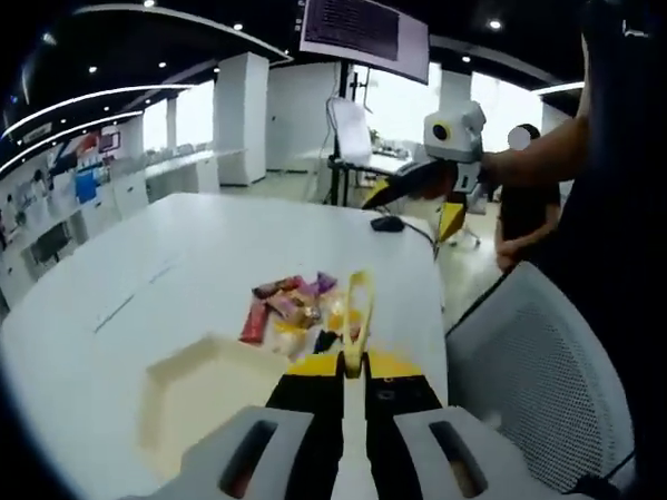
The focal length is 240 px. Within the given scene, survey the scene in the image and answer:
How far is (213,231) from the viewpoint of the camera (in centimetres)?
62.0

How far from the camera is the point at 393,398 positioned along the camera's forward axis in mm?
68

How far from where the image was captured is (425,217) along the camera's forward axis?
2887 millimetres

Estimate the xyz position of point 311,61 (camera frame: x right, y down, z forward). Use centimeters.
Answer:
(-53.5, -381.5, 364.8)

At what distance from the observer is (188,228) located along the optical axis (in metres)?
0.632

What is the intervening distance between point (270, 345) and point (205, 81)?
5.802 metres

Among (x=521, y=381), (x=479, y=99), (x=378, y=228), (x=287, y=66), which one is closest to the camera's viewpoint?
(x=521, y=381)

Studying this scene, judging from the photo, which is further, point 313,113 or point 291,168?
point 291,168

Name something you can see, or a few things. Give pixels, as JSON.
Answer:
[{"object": "white table", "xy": [118, 314]}, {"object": "mesh chair", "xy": [541, 359]}]

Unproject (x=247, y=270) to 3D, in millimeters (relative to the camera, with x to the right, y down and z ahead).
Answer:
(-177, 41, 461)

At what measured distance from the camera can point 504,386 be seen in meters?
0.185

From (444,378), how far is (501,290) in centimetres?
13.9

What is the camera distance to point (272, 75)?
3.949m

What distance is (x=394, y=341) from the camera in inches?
12.35

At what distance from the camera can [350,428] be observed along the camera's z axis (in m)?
0.200

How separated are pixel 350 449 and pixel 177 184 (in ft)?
10.781

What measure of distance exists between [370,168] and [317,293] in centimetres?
53.4

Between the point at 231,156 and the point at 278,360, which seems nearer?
the point at 278,360
